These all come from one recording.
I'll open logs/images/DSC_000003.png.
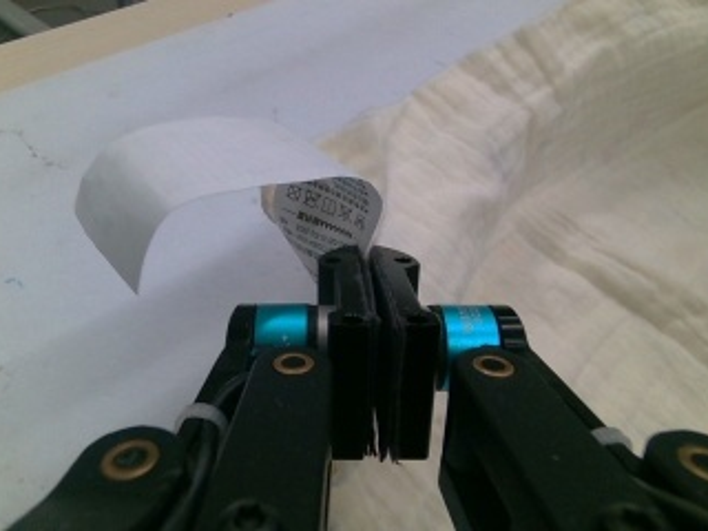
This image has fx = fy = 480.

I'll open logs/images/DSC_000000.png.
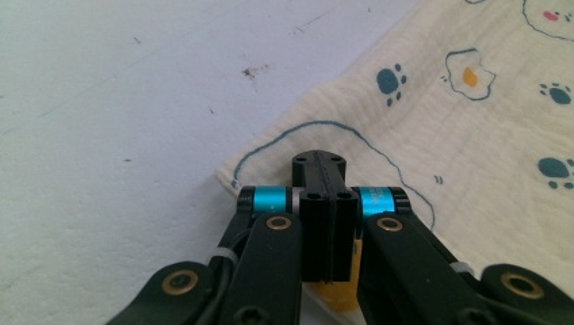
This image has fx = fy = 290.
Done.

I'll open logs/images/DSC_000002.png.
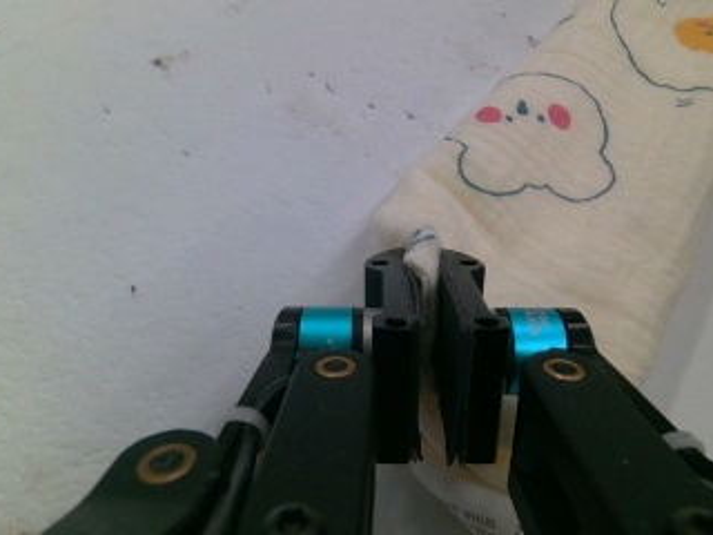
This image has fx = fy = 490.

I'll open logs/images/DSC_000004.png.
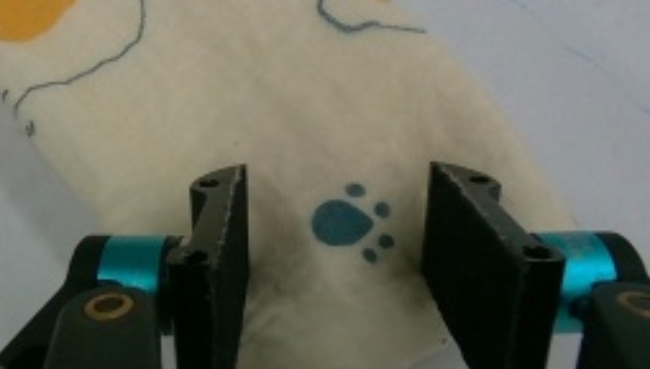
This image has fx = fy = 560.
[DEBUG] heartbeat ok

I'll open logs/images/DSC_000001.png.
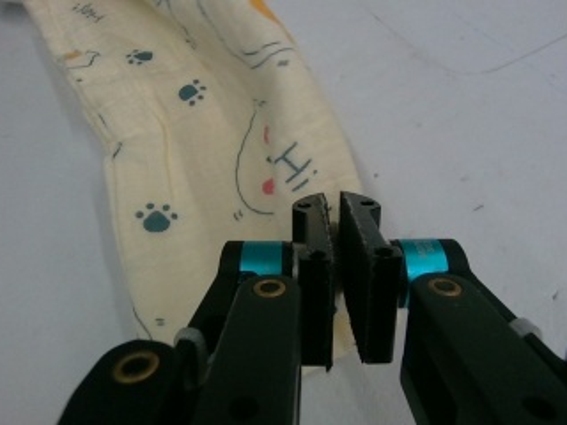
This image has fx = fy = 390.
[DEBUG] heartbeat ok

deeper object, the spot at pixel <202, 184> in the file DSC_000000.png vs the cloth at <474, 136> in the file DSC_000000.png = cloth at <474, 136> in the file DSC_000000.png
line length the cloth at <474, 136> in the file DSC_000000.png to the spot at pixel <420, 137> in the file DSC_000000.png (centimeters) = 2.7
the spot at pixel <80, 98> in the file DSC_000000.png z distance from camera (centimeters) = 12.5
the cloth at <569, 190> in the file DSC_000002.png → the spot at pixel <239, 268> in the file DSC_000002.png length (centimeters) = 9.2
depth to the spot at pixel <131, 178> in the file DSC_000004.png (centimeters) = 9.6
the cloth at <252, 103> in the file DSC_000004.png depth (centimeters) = 9.9
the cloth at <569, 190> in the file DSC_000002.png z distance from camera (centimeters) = 12.9
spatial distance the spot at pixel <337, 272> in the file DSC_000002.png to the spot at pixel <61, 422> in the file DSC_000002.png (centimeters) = 7.3
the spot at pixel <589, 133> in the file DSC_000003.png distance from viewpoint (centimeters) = 23.3
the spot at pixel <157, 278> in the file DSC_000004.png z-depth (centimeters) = 7.1
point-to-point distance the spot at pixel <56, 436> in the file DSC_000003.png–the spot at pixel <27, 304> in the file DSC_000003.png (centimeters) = 5.2
